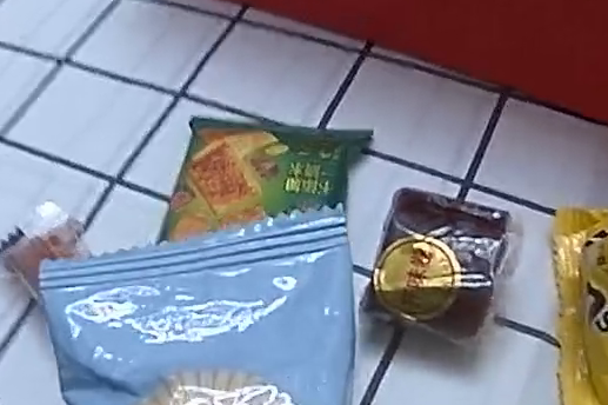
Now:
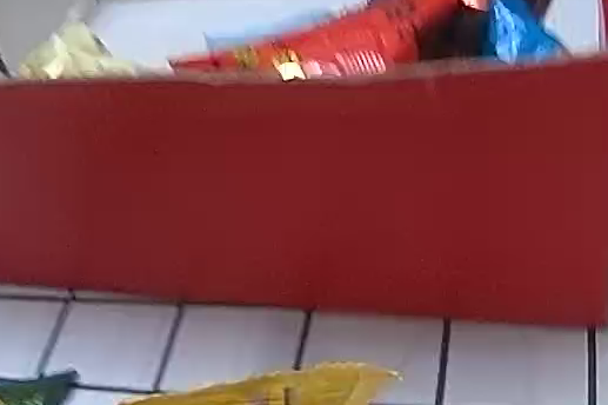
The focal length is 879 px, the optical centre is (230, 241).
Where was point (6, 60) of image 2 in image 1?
out of view
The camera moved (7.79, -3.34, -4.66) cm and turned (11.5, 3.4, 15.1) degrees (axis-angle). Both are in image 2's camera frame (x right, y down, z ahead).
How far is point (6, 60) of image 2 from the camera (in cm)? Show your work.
In image 1: out of view, so can't triangulate
Estimated depth ≈ 40.4 cm
